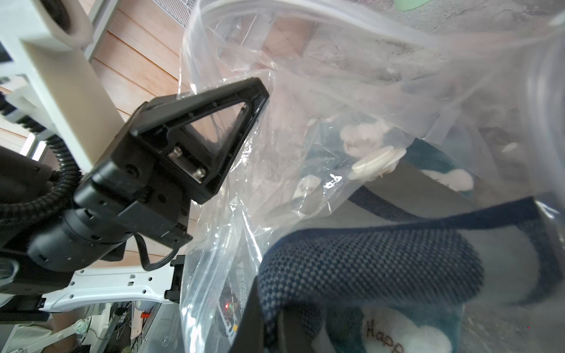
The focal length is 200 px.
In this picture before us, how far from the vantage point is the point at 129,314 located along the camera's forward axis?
0.961 metres

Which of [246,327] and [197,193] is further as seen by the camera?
[197,193]

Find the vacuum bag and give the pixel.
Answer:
(235, 274)

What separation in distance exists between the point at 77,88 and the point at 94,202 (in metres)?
0.062

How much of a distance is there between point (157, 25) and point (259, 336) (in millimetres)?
620

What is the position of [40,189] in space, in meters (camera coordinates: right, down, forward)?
(-0.156, 0.010, 0.133)

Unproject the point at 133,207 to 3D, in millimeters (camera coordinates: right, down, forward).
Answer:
(-76, 17, 108)

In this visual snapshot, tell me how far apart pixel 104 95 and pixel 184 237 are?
102 millimetres

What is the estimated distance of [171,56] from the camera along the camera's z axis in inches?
19.90

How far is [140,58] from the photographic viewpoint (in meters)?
0.476

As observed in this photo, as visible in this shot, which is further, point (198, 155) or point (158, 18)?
point (158, 18)

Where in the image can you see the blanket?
[366,262]

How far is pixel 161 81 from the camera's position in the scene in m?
0.513

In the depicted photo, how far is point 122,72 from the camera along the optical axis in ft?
1.534

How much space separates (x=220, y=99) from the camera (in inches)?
4.74

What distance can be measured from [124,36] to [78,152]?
1.653ft

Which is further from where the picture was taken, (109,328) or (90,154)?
(109,328)

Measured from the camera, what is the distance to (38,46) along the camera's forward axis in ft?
0.302

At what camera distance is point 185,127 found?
0.127m
